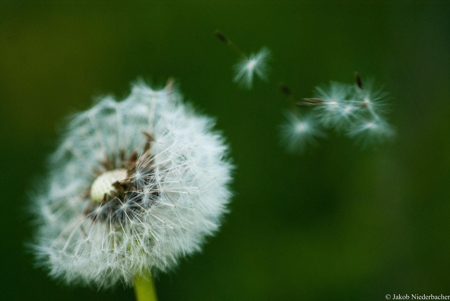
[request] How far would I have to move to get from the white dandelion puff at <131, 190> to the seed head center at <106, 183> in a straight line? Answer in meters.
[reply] 0.005 m
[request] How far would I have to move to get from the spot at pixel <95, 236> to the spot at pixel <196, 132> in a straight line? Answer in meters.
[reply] 0.029 m
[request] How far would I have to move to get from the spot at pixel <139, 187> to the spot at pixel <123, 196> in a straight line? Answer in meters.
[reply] 0.004 m
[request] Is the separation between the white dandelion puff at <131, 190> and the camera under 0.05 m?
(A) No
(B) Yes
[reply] (A) No
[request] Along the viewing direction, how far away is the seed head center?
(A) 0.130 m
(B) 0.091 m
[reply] (B) 0.091 m
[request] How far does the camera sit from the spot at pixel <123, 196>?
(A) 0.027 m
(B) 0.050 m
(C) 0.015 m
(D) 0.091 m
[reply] (D) 0.091 m
